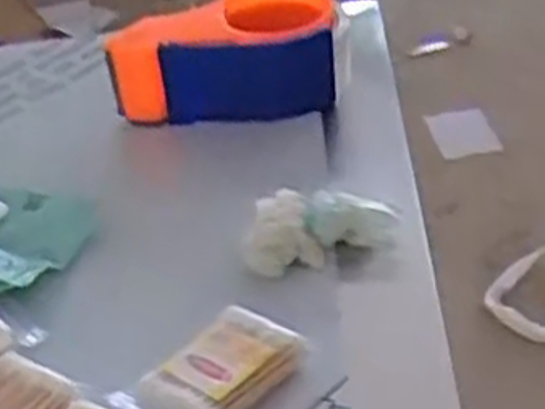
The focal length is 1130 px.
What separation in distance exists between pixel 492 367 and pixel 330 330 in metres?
0.68

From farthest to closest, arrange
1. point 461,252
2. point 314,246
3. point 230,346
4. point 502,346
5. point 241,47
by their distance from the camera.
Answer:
point 461,252, point 502,346, point 241,47, point 314,246, point 230,346

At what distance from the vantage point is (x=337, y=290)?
2.081ft

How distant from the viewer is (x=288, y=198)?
649mm

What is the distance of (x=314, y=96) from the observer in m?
0.78

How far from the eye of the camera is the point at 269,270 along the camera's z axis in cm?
63.2

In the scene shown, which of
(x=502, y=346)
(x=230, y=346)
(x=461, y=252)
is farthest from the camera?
(x=461, y=252)

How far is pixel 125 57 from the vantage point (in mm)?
754

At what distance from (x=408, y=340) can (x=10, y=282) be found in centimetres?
22.2

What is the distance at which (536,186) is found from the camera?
148.5 centimetres

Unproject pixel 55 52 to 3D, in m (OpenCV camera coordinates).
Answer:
(-0.166, -0.116, 0.871)

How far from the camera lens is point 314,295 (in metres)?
0.62

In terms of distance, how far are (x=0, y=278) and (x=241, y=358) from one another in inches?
6.12

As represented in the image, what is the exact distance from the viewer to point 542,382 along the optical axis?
1230mm

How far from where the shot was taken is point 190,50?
2.432 feet

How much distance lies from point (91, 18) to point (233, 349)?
150.3 cm

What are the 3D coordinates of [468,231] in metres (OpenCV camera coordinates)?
(0.255, 0.036, 1.490)

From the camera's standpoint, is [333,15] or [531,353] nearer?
[333,15]

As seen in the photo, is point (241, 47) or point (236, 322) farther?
point (241, 47)

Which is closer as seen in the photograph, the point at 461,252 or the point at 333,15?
the point at 333,15

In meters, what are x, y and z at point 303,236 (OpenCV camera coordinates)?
(0.017, 0.018, 0.642)

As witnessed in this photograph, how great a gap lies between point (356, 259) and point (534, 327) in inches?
25.58

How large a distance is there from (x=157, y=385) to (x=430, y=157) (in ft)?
3.35
